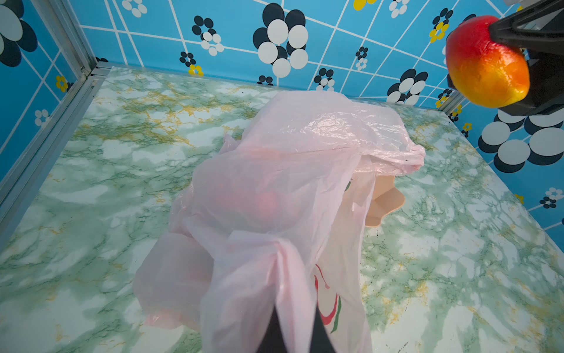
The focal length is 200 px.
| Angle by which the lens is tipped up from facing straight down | 36° |
